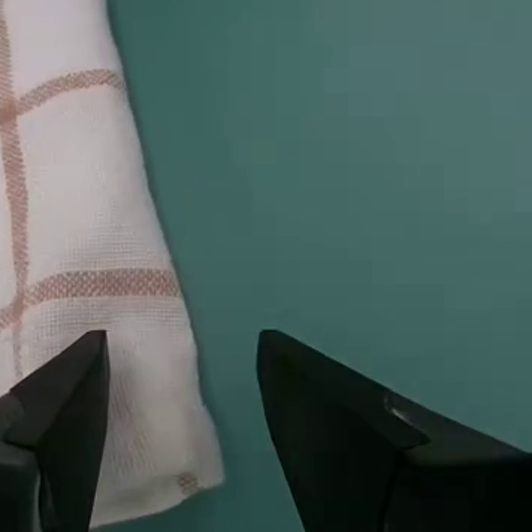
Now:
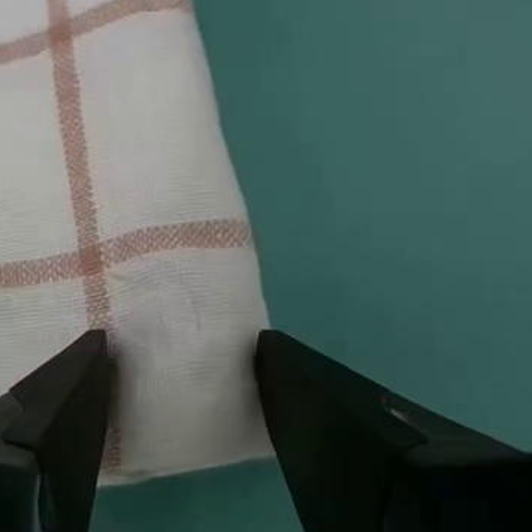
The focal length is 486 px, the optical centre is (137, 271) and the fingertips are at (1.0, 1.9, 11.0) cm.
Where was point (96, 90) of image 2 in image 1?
[37, 160]
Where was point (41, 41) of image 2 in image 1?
out of view
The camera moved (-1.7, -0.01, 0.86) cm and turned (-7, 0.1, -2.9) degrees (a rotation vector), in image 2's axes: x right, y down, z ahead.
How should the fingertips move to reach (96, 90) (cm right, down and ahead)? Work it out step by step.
In image 1: (37, 160)
Lens distortion: small
With the camera's turn undone = (37, 160) rotated by (7, -0.1, 2.9) degrees = (40, 90)
Shift in x = 40 - 96 = -56 px
Pixels from centre = 40 - 137 = -97 px
Depth = (focal length · move right - pixels from centre · move ahead) / shift = (486 · (-1.7) - (-97) · 0.86) / (-56) = (-826.2 - (-83.42)) / (-56) = -742.78 / (-56) = 13.3 cm
Right of the camera = (x - centre x) · depth / focal length = (96 - 137) · 13.3 / 486 = -1.1 cm
Down from the camera = (y - centre y) · depth / focal length = (90 - 271) · 13.3 / 486 = -5.0 cm
Offset = (right, down, depth) - fingertips = (-1.1, -5.0, 13.3) - (1.0, 1.9, 11.0) = (-2.1, -6.9, 2.3) cm
If I closed now, would that point be between the fingertips? no
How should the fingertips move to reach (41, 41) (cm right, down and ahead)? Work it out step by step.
In image 1: out of view, so can't triangulate
Estimated depth ≈ 13.7 cm
Right of the camera = (x - centre x) · depth / focal length = (41 - 137) · 13.7 / 486 = -2.7 cm
Down from the camera = (y - centre y) · depth / focal length = (41 - 271) · 13.7 / 486 = -6.5 cm
Offset = (right, down, depth) - fingertips = (-2.7, -6.5, 13.7) - (1.0, 1.9, 11.0) = (-3.7, -8.4, 2.7) cm
If I closed now, would that point be between the fingertips? no
